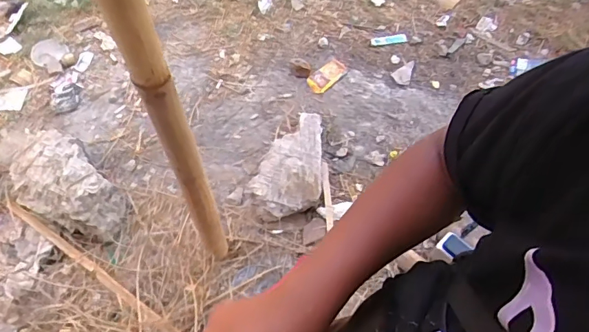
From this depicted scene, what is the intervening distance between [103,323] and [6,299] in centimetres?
22.2

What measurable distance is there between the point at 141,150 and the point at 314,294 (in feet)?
2.515

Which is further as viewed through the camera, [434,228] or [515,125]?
[434,228]

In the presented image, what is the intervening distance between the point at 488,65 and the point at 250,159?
642 mm

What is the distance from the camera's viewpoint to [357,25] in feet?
4.131

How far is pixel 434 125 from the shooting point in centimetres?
105.3

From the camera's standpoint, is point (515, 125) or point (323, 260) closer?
point (515, 125)

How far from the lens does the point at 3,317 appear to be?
838mm

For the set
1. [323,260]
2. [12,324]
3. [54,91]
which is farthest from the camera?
[54,91]

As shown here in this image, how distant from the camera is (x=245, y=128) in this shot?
109.6 cm

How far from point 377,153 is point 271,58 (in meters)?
0.410

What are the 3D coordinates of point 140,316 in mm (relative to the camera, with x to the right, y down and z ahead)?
(-275, 268, 817)

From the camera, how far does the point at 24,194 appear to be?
37.03 inches

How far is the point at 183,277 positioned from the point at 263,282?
0.504 ft

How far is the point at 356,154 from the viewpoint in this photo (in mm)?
1019

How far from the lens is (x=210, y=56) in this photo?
1237mm

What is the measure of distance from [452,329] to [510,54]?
3.214 ft

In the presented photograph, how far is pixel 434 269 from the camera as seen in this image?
43.7 cm

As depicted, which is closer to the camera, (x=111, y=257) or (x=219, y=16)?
(x=111, y=257)

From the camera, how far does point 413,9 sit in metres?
1.293

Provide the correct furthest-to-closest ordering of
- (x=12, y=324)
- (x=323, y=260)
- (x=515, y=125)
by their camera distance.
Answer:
1. (x=12, y=324)
2. (x=323, y=260)
3. (x=515, y=125)

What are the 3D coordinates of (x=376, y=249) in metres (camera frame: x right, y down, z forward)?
(0.074, 0.075, 0.414)

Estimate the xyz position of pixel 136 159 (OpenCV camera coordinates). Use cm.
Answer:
(-35.6, -1.5, 103.5)
